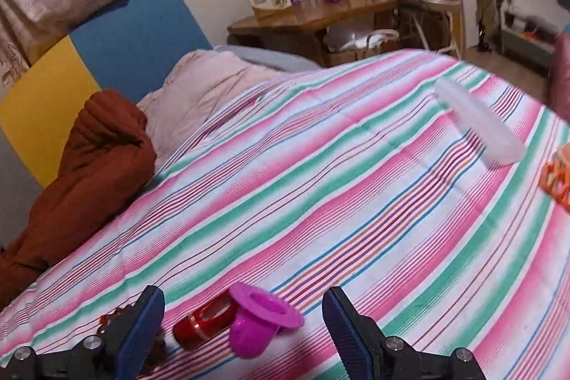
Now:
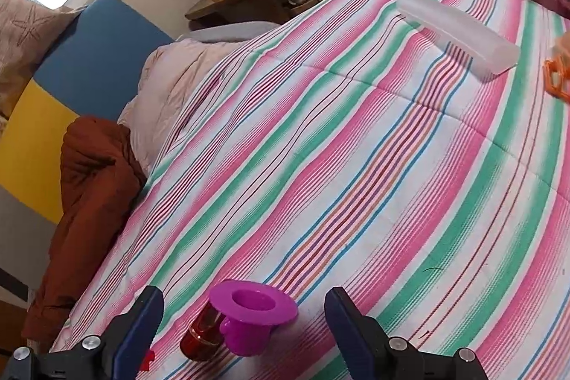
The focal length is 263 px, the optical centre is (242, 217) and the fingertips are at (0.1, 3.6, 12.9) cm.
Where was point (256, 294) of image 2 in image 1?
[267, 299]
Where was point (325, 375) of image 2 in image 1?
out of view
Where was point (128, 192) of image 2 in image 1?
[142, 176]
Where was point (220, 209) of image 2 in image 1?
[237, 217]
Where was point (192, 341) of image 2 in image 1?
[187, 329]
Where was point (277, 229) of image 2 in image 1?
[293, 247]
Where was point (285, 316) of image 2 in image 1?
[294, 322]
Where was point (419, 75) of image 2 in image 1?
[438, 150]
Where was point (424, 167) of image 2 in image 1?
[428, 225]
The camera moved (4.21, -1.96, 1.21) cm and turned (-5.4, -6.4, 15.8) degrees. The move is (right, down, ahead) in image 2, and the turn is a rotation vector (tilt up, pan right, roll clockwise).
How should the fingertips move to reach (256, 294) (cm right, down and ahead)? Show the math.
In image 1: (267, 299)
Lens distortion: small
With the camera's turn undone = (267, 299) rotated by (5.4, 6.4, -15.8) degrees = (314, 260)
Disparity in x = 314 - 256 = 58 px
Pixels from centre = 314 - 242 = 72 px
Depth = (focal length × move right - pixels from centre × move ahead) / disparity = (263 × 4.21 - 72 × 1.21) / 58 = (1107.23 - 87.12) / 58 = 1020.11 / 58 = 17.6 cm
Right of the camera ≈ 0.9 cm
Down from the camera ≈ 5.3 cm
From the fingertips = (right, down, depth) - fingertips = (0.9, 5.3, 17.6) - (0.1, 3.6, 12.9) = (0.8, 1.7, 4.7) cm
Between the fingers? no
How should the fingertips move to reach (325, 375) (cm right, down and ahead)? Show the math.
In image 1: out of view, so can't triangulate
Depth by eye ≈ 13.5 cm
Right of the camera ≈ 5.1 cm
Down from the camera ≈ 9.7 cm
From the fingertips = (right, down, depth) - fingertips = (5.1, 9.7, 13.5) - (0.1, 3.6, 12.9) = (5.0, 6.1, 0.6) cm
Between the fingers? no
